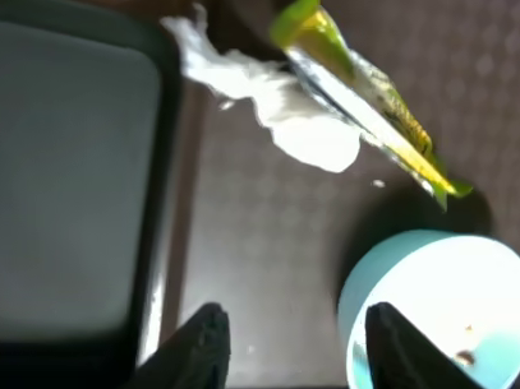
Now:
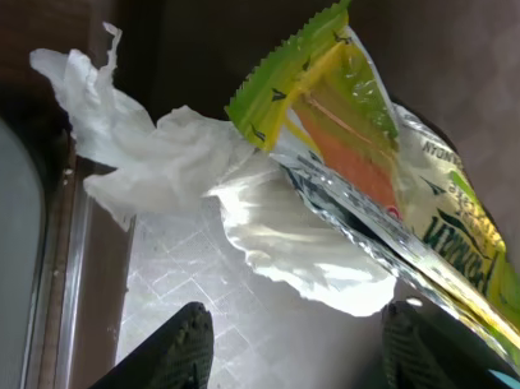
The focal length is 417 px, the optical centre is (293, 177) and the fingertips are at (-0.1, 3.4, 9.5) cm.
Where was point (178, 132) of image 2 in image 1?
[235, 58]
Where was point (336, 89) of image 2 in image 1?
[317, 32]
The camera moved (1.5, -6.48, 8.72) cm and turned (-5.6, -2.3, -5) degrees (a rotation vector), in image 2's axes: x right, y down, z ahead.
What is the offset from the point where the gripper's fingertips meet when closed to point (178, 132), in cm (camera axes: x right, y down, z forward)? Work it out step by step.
Match in image 1: (235, 58)
Lens distortion: small
With the camera's turn undone = (235, 58) rotated by (5.6, 2.3, 5) degrees = (263, 9)
Disparity in y = 9 - 132 = -123 px
Pixels from centre = 9 - 177 = -168 px
Depth = (focal length · move down - pixels from centre · move ahead) / disparity = (417 · (-6.48) - (-168) · 8.72) / (-123) = (-2702.16 - (-1464.96)) / (-123) = -1237.2 / (-123) = 10.1 cm
Right of the camera = (x - centre x) · depth / focal length = (178 - 293) · 10.1 / 417 = -2.8 cm
Down from the camera = (y - centre y) · depth / focal length = (132 - 177) · 10.1 / 417 = -1.1 cm
Offset = (right, down, depth) - fingertips = (-2.8, -1.1, 10.1) - (-0.1, 3.4, 9.5) = (-2.7, -4.5, 0.6) cm
If I closed now, would that point be between the fingertips? no
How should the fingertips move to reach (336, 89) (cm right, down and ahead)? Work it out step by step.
Match in image 1: (317, 32)
Lens distortion: small
With the camera's turn undone = (317, 32) rotated by (5.6, 2.3, 5) degrees = (350, -13)
Disparity in y = -13 - 89 = -102 px
Pixels from centre = -13 - 177 = -190 px
Depth = (focal length · move down - pixels from centre · move ahead) / disparity = (417 · (-6.48) - (-190) · 8.72) / (-102) = (-2702.16 - (-1656.8)) / (-102) = -1045.36 / (-102) = 10.2 cm
Right of the camera = (x - centre x) · depth / focal length = (336 - 293) · 10.2 / 417 = 1.1 cm
Down from the camera = (y - centre y) · depth / focal length = (89 - 177) · 10.2 / 417 = -2.2 cm
Offset = (right, down, depth) - fingertips = (1.1, -2.2, 10.2) - (-0.1, 3.4, 9.5) = (1.2, -5.6, 0.7) cm
If I closed now, would that point be between the fingertips? no
